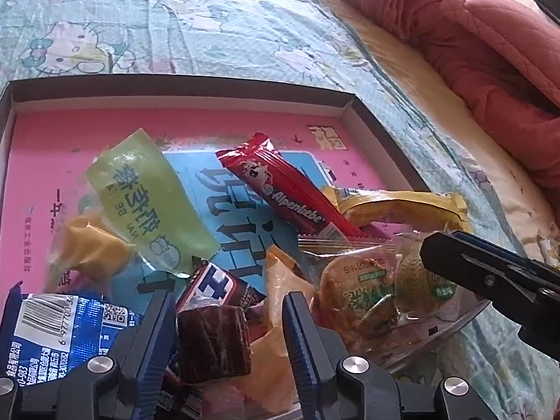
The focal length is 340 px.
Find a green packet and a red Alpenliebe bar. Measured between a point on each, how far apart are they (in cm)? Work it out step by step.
Green packet: at (150, 209), depth ≈ 16.3 cm
Red Alpenliebe bar: at (283, 192), depth ≈ 19.5 cm
Difference in the image plane ≈ 7.0 cm
Depth difference = 19.5 - 16.3 = 3.2 cm
Straight-line distance = sqrt(difference in the image plane^2 + depth difference^2) = sqrt(7.0^2 + 3.2^2) = 7.7 cm
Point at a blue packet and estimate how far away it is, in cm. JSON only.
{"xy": [57, 342], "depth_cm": 10.3}
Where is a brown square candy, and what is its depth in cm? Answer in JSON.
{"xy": [214, 342], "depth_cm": 11.7}
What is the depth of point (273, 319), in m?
0.144
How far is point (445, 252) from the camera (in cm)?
13.4
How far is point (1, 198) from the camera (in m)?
0.162
